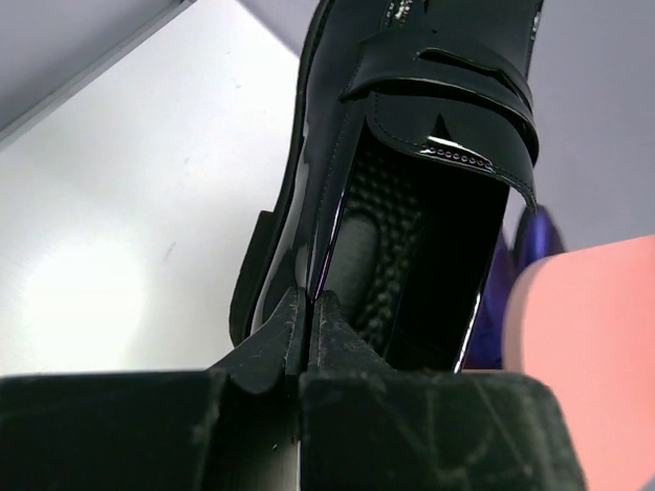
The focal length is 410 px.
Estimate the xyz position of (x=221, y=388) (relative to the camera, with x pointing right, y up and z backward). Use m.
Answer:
(-0.010, -0.013, -0.037)

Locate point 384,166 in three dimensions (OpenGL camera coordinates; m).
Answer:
(0.026, 0.036, -0.190)

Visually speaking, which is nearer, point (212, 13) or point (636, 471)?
point (636, 471)

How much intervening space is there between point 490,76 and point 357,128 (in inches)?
2.10

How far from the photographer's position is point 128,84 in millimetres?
537

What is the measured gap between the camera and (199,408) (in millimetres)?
33

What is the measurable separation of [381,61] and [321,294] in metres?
0.084

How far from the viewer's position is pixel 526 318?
0.276m

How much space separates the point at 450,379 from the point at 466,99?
0.418 feet

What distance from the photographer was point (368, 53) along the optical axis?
148 mm

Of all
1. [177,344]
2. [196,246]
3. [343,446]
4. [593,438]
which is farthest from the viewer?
[196,246]

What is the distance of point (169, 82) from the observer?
56.6cm

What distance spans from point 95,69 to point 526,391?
634 mm

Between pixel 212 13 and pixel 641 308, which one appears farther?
pixel 212 13

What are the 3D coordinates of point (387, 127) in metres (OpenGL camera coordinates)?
(0.019, 0.038, -0.131)

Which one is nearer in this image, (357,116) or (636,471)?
(357,116)

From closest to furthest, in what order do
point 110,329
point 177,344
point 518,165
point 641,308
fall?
point 518,165 < point 641,308 < point 110,329 < point 177,344

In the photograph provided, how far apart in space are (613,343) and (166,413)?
381 mm

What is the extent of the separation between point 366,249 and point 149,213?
40.2cm

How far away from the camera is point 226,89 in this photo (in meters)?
0.609

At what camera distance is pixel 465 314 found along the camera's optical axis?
168 mm

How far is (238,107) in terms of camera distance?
2.004ft

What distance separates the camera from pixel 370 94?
0.454 feet
